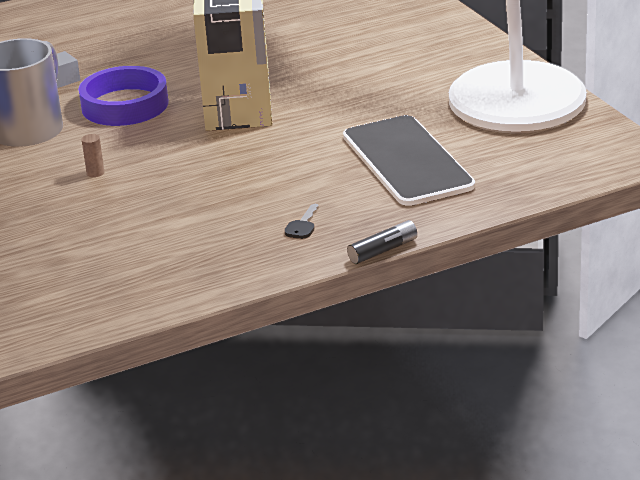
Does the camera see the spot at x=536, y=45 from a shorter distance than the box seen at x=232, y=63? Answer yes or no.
no
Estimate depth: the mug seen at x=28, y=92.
Somewhere near 1.69 metres.
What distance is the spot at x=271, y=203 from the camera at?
Around 1.59 metres.
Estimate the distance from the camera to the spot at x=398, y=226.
1.51 metres from the camera.
